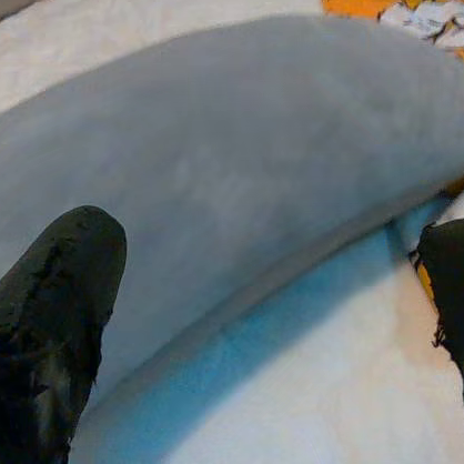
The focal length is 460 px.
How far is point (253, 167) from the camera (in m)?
0.230
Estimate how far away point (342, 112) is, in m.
0.256
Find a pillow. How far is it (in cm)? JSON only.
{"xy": [218, 142], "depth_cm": 22.9}
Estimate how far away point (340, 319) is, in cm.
30.0
